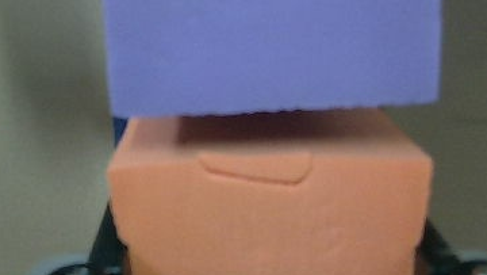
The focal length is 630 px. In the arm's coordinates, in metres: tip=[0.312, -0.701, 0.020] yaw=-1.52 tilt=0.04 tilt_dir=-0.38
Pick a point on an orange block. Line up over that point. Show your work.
Orange block: pixel (269, 241)
Where the gripper would land: (261, 216)
Offset right in the picture ≈ 0.000 m
Offset up in the picture ≈ 0.010 m (as if seen from straight overhead; perspective puts the point's pixel below the landing spot)
Picture right, in the arm's axes = (cos(yaw), sin(yaw)) = (cos(-1.52), sin(-1.52)) = (0.051, -0.999)
Picture up, in the arm's axes = (-sin(yaw), cos(yaw)) = (0.999, 0.051)
Move = offset right * picture right + offset up * picture up = 0.000 * (0.051, -0.999) + 0.010 * (0.999, 0.051) = (0.010, 0.001) m
Goal = tip + move = (0.312, -0.701) + (0.010, 0.001) = (0.322, -0.700) m
Distance to move = sqrt(0.010^2 + 0.001^2) = 0.010 m
Lined up to begin with (within 0.02 m)? 0.010 < 0.02, so yes
